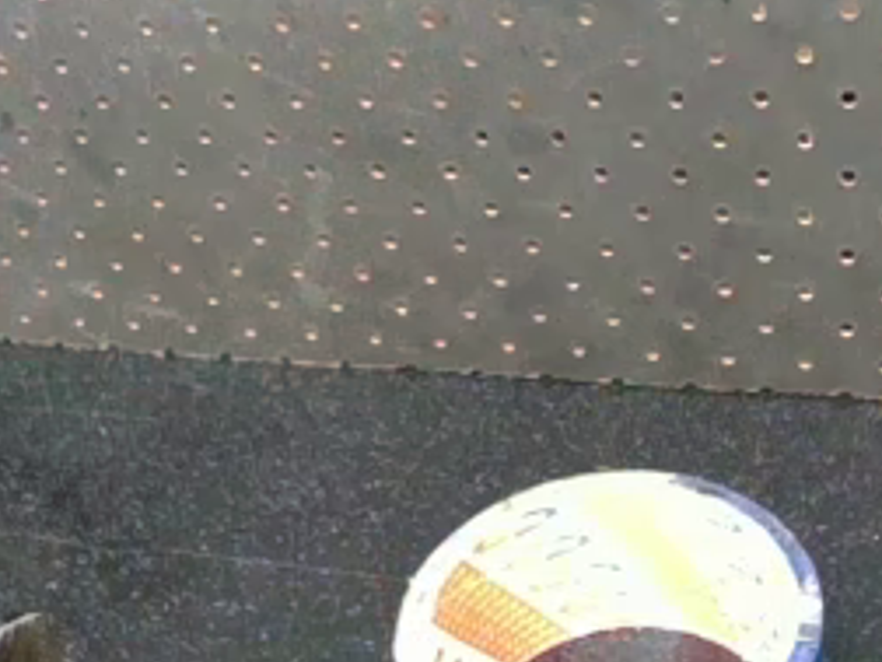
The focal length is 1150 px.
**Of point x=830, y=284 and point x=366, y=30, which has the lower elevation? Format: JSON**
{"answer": "point x=830, y=284"}

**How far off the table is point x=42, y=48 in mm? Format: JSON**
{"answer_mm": 124}

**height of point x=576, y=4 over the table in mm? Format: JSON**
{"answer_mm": 137}

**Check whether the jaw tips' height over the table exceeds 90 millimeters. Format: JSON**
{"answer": true}

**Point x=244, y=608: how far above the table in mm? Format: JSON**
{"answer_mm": 0}

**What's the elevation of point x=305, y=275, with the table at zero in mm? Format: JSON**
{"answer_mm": 34}

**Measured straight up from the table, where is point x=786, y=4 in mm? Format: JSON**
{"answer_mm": 136}

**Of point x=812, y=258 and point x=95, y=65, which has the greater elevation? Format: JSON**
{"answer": "point x=95, y=65"}

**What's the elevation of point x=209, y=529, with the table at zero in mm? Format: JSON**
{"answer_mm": 0}

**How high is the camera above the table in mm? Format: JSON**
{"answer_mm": 247}

